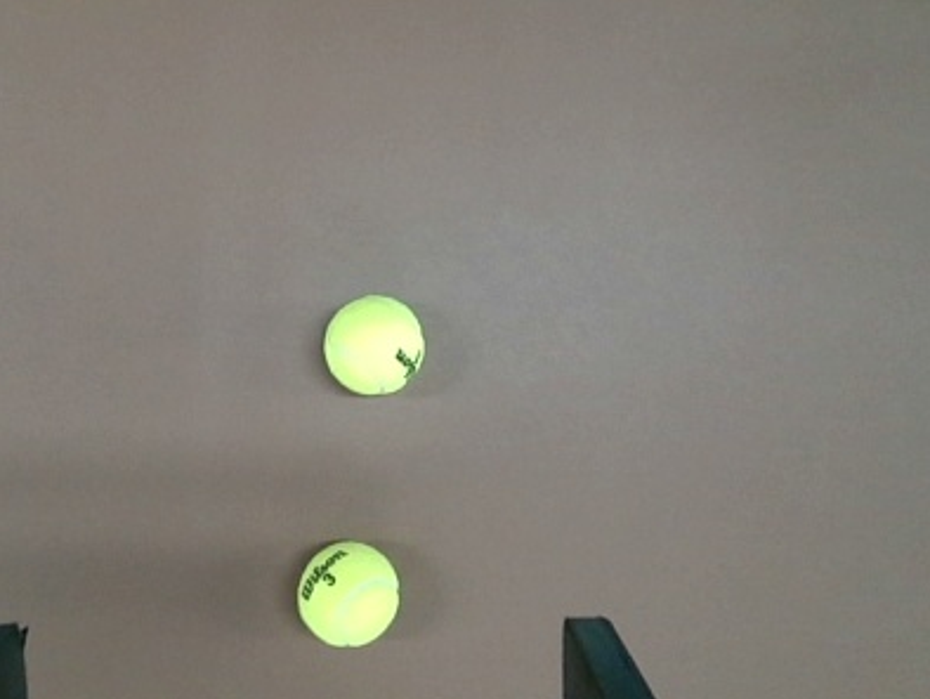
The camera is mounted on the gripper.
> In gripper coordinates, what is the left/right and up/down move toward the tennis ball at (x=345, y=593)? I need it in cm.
0.9 cm right; 17.5 cm down
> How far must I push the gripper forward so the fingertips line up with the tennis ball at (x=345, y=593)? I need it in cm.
40.5 cm
